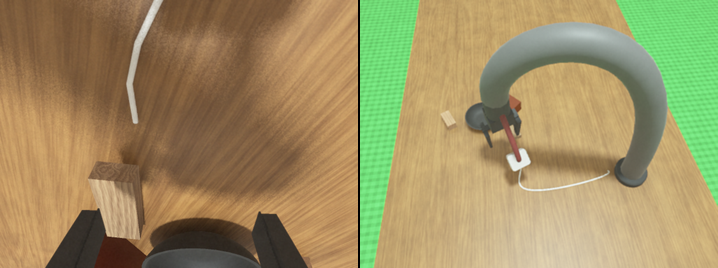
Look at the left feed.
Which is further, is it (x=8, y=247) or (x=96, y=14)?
(x=8, y=247)

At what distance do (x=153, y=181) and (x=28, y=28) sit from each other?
112mm

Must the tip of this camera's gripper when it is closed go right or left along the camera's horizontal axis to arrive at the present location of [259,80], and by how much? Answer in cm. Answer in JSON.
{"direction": "right", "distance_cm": 3.8}

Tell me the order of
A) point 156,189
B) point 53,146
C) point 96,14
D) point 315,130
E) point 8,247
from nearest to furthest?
point 96,14 < point 315,130 < point 53,146 < point 156,189 < point 8,247

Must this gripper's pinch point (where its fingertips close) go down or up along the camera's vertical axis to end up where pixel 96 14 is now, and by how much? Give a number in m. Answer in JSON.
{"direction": "up", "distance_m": 0.092}

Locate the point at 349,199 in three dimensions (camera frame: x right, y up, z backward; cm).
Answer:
(12.0, -4.6, -15.2)

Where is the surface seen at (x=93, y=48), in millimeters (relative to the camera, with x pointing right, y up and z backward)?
(-38, 38, -96)

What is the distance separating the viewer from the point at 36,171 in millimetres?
159

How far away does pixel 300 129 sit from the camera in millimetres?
117

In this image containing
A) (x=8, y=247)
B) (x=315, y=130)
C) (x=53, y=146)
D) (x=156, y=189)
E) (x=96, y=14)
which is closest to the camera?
(x=96, y=14)

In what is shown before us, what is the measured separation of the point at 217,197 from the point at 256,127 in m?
0.070

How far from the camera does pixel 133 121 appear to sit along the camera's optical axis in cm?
11.8

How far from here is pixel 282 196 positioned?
156mm

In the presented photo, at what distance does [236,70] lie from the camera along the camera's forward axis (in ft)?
0.321

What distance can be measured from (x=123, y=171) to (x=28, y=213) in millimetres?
131

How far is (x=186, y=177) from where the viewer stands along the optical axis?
150mm

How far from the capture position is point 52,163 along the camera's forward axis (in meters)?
0.151

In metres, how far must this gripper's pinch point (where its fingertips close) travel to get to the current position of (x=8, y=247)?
0.273

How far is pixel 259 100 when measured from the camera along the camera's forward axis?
10.7 cm

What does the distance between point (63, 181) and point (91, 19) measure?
12.3 centimetres

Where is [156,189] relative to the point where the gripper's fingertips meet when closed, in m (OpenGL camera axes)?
(-0.017, 0.002, -0.055)

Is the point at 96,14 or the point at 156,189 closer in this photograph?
the point at 96,14

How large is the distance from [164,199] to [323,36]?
14.2 centimetres

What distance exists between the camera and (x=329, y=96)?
103mm

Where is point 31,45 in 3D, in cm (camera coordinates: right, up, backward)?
(-6.7, 4.0, -9.8)
